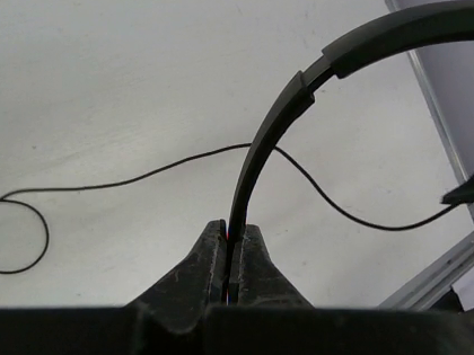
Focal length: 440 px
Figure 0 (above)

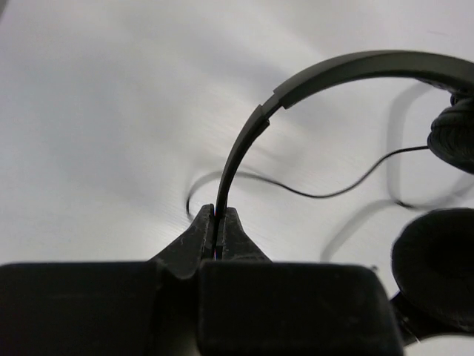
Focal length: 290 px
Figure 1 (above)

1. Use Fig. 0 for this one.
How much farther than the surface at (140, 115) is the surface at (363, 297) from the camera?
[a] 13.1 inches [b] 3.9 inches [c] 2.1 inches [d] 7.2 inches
b
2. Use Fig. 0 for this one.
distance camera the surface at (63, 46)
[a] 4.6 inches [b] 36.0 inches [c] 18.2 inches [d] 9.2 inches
c
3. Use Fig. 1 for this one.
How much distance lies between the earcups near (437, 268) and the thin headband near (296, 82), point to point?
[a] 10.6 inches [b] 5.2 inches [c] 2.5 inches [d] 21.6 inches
b
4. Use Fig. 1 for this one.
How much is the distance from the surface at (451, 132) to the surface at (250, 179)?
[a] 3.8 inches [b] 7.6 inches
b
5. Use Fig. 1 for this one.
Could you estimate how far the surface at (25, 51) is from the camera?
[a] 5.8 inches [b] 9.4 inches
b
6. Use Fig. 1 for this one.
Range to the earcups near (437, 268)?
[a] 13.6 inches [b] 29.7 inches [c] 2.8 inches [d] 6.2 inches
d
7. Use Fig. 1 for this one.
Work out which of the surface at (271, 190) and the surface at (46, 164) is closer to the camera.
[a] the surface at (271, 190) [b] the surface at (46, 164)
b
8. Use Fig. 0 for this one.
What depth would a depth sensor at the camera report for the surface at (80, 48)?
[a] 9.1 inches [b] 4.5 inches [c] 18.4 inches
c
